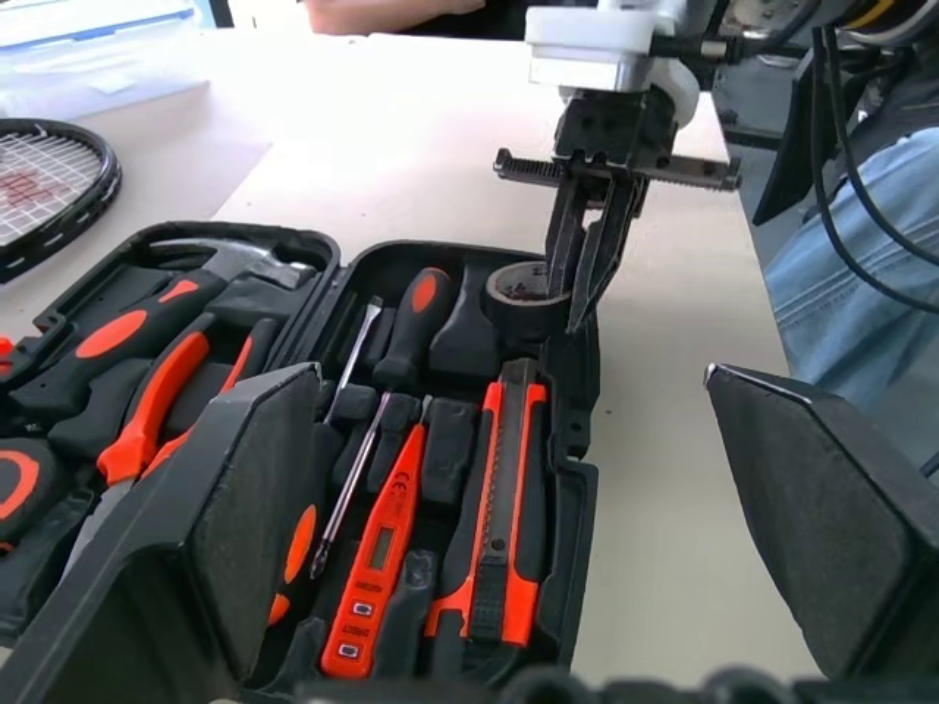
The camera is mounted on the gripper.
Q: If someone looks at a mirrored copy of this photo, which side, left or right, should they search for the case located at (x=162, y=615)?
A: right
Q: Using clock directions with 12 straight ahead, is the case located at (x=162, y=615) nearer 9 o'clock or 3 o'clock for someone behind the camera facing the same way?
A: 9 o'clock
